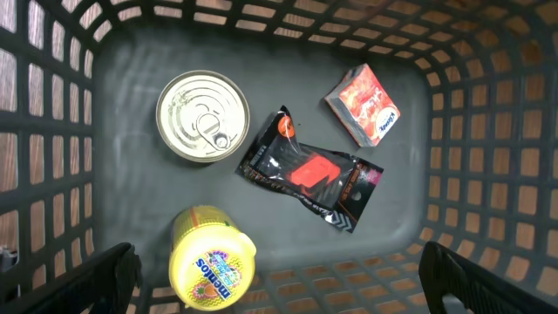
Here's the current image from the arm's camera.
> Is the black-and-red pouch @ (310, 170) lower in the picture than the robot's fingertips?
No.
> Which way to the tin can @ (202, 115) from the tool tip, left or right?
Left.
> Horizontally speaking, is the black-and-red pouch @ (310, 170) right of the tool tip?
Yes.
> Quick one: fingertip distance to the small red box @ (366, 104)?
23.2 centimeters.
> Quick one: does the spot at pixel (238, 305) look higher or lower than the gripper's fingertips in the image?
Lower.
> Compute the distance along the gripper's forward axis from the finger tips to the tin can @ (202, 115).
15.4 centimeters.
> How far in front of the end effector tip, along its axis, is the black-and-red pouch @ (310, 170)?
17.9 centimeters.
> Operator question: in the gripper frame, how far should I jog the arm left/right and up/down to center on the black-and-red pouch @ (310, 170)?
Right 3.2 centimeters, then down 6.4 centimeters.
